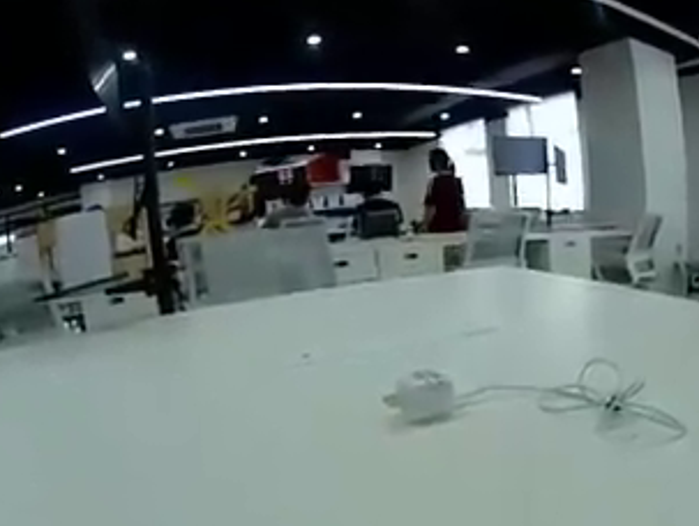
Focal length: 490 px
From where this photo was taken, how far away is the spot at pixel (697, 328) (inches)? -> 22.7 in
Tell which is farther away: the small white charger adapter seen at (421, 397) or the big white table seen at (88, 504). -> the small white charger adapter
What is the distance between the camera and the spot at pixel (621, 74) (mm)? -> 3914 mm
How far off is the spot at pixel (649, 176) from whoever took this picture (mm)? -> 3906 mm
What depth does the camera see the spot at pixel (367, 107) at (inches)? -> 247.0 in
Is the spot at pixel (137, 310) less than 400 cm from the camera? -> yes
